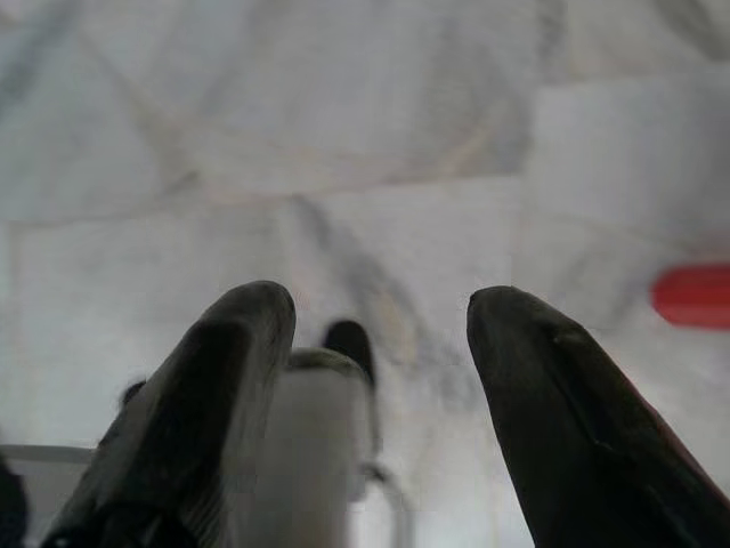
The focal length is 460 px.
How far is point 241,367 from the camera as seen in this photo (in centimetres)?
6.7

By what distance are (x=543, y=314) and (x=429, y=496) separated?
62.8cm

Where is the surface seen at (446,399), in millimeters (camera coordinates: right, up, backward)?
(114, -178, -630)

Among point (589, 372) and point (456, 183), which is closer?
point (589, 372)

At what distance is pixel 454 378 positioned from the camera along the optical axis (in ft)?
2.071

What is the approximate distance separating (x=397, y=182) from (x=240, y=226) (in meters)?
0.232

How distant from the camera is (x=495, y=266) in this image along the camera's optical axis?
2.091ft

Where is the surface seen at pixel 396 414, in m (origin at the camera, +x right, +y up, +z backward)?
(0.045, -0.200, -0.630)

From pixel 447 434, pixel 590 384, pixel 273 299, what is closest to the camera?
pixel 590 384

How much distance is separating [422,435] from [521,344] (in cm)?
59.6

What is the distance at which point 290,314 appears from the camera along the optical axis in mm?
103

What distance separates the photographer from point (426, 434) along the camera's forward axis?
2.061ft

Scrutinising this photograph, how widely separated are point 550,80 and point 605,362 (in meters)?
0.714

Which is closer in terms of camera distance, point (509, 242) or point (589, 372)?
point (589, 372)

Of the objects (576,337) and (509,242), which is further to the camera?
(509,242)

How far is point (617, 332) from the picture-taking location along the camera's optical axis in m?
0.632

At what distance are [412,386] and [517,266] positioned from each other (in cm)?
22.2

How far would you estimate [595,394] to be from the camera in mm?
61

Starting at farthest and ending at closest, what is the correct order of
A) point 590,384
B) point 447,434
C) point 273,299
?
1. point 447,434
2. point 273,299
3. point 590,384

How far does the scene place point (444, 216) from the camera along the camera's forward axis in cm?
64.2

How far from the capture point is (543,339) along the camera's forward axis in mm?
71

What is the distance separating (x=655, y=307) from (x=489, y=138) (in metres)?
0.333

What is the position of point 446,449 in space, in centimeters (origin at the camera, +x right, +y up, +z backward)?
(11.4, -24.6, -62.7)
